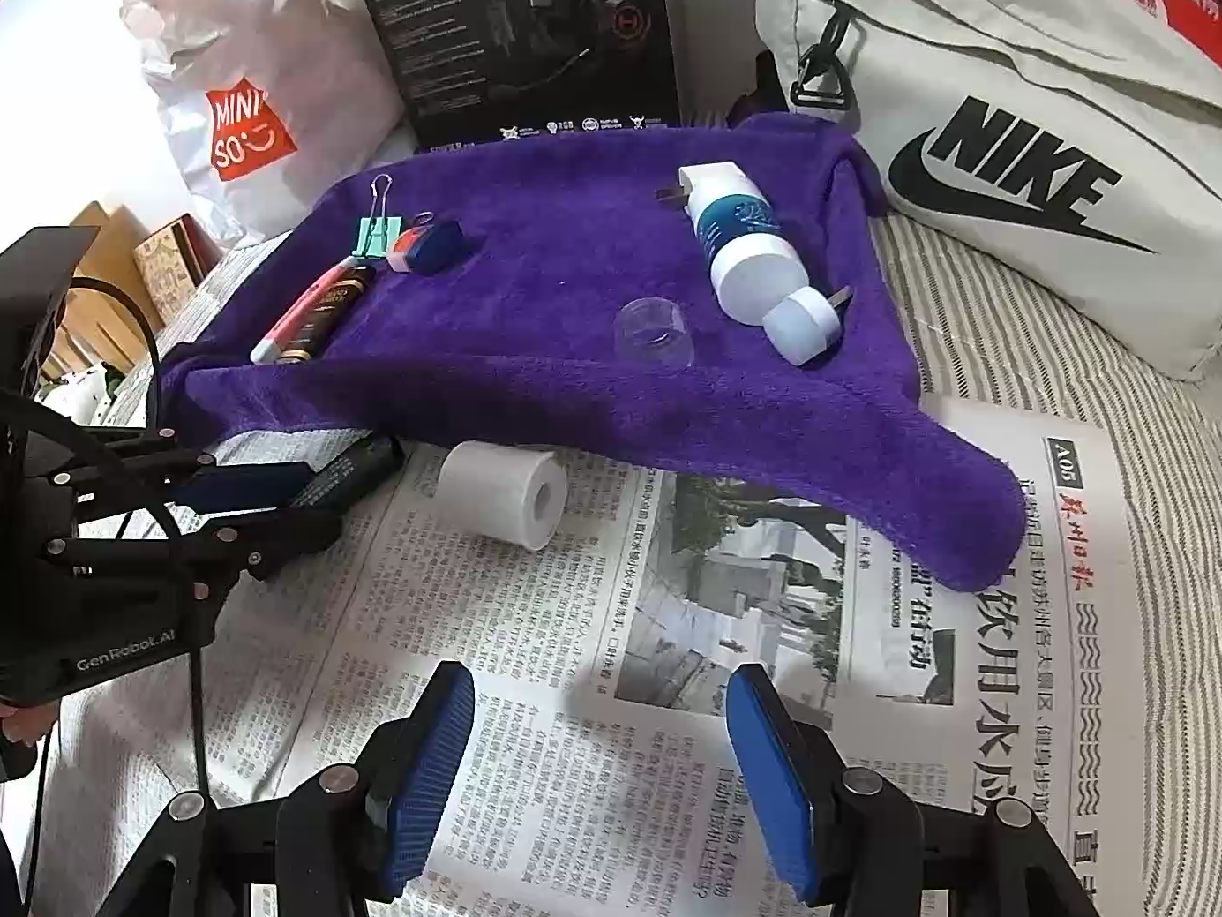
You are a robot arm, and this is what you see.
After spinning the image a half circle, would the bar lie left or right of centre?
A. left B. right
B.
If the camera turned away from the bar by mistake, from which edge of the view would the bar leave, right or left?
A. left B. right
A.
